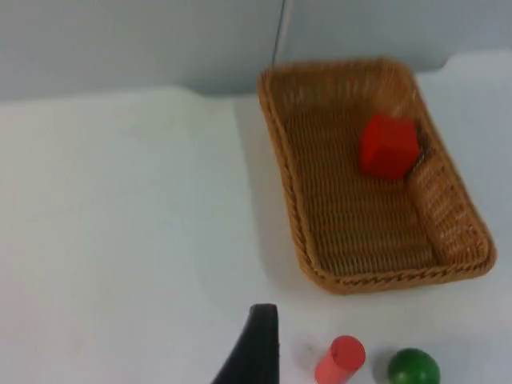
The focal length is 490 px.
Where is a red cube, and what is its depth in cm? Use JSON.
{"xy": [388, 144], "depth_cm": 54.5}
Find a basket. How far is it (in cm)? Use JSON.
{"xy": [369, 235], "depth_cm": 53.6}
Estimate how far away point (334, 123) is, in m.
0.625
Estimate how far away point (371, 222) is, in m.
0.546
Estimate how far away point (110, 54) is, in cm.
56.8
